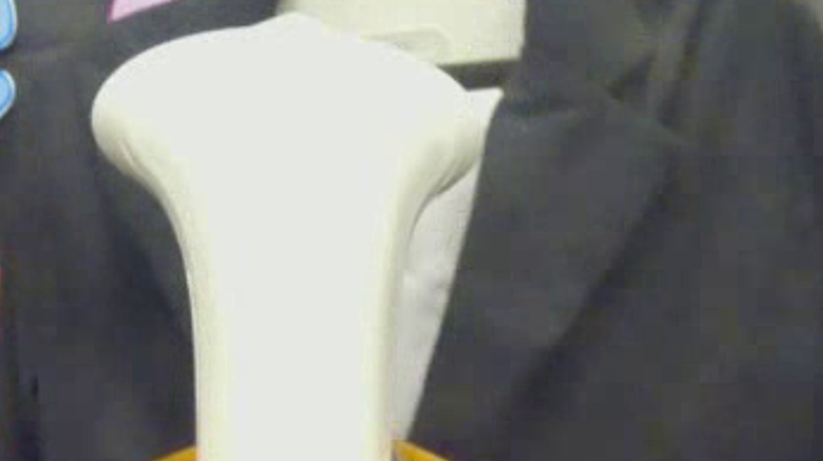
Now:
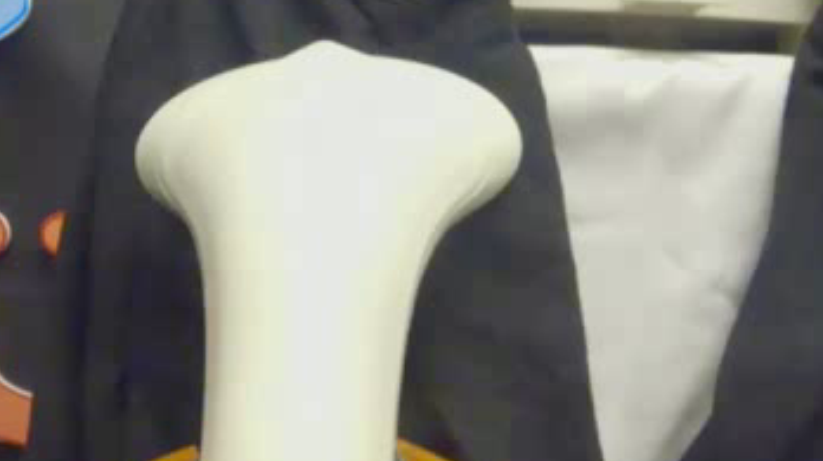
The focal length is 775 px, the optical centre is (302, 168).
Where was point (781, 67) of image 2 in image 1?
[492, 100]
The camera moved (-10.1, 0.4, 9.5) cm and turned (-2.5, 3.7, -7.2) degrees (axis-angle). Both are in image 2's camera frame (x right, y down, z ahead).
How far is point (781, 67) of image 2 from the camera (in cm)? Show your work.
In image 1: (492, 100)
Lens distortion: too large to triangulate
Depth ≈ 22.1 cm
